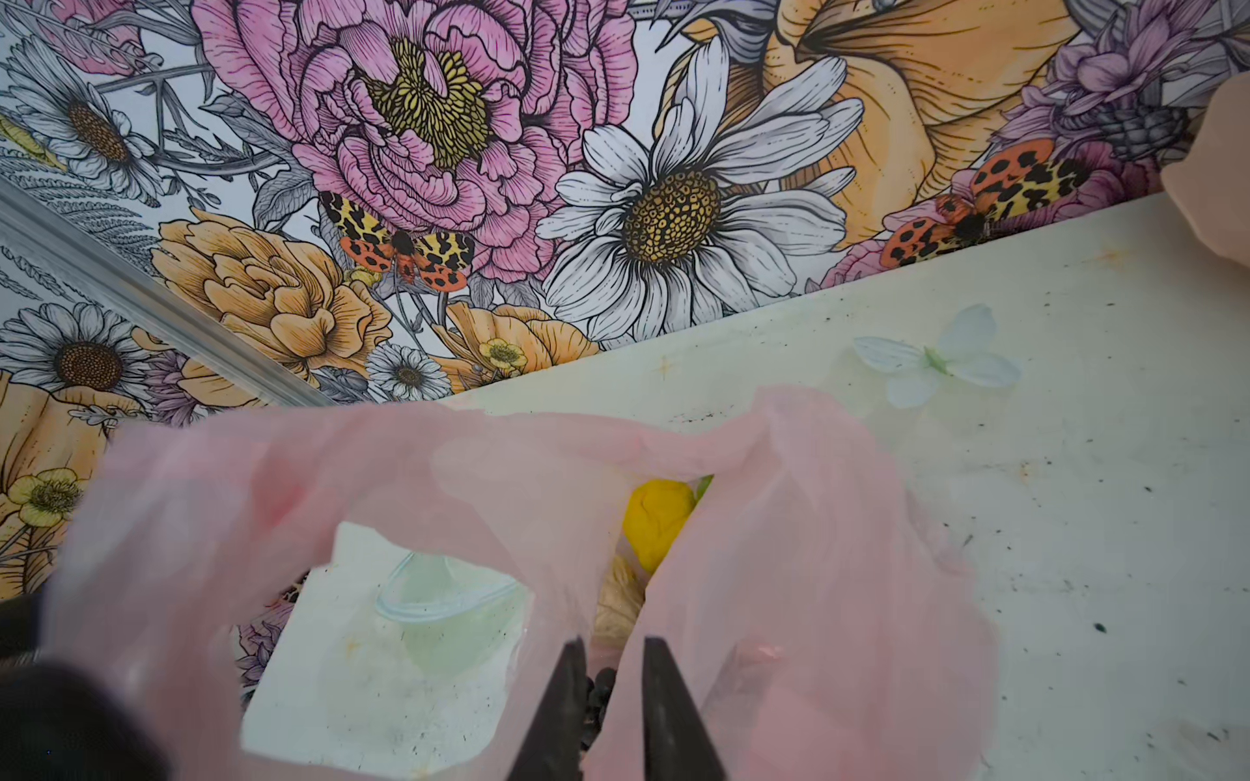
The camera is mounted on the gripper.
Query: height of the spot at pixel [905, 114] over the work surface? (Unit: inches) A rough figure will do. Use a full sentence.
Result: The spot at pixel [905, 114] is 5 inches above the work surface.
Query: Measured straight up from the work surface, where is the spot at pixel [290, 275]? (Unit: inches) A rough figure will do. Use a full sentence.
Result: Measured up from the work surface, the spot at pixel [290, 275] is at 10 inches.
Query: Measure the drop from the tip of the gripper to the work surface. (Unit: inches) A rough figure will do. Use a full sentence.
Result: To bring its tips level with the work surface, the hand must descend 10 inches.
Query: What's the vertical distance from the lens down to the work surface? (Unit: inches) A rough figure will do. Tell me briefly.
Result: The lens's height over the work surface is 14 inches.
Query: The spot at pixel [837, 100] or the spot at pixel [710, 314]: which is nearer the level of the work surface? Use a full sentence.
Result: Of the spot at pixel [837, 100] and the spot at pixel [710, 314], the spot at pixel [710, 314] is lower.
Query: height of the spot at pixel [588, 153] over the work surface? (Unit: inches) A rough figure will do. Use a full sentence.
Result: Measured up from the work surface, the spot at pixel [588, 153] is at 8 inches.
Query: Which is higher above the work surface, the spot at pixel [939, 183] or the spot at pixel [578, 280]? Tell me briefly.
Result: The one that's higher is the spot at pixel [578, 280].
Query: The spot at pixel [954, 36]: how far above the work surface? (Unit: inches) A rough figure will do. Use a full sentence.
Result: Relative to the work surface, the height of the spot at pixel [954, 36] is 7 inches.
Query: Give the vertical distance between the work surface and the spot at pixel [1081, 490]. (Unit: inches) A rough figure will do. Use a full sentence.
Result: Measured up from the work surface, the spot at pixel [1081, 490] is at 0 inches.
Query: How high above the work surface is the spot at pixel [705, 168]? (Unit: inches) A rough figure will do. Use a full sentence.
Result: Measured up from the work surface, the spot at pixel [705, 168] is at 6 inches.
